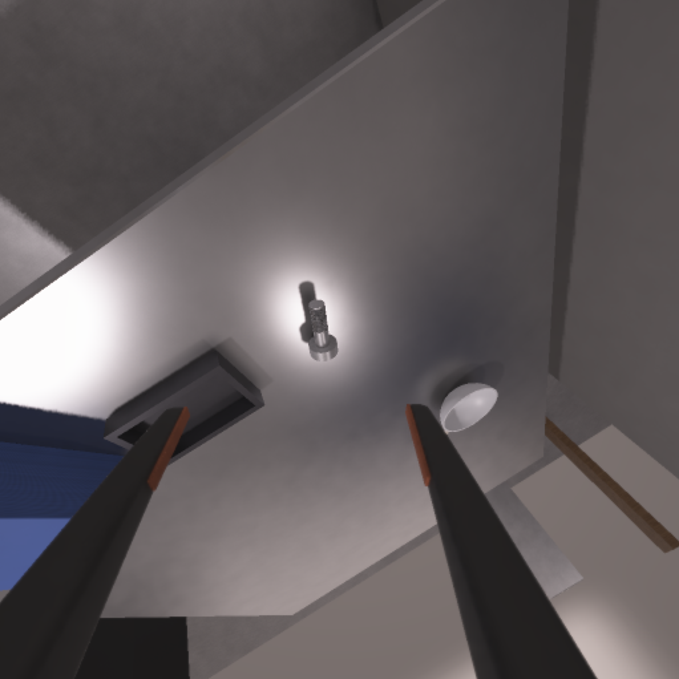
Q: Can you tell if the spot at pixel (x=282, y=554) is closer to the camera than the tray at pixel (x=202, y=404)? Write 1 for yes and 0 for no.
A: 0
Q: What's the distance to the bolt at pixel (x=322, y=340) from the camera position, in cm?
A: Depth: 34.2 centimeters.
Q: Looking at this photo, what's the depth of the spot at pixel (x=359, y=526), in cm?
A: Depth: 77.6 centimeters.
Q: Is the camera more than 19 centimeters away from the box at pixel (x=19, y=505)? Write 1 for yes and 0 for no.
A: 1
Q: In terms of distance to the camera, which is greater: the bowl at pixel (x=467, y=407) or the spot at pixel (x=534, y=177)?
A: The bowl at pixel (x=467, y=407) is further.
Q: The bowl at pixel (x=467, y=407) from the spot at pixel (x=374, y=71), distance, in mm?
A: About 503 millimeters.
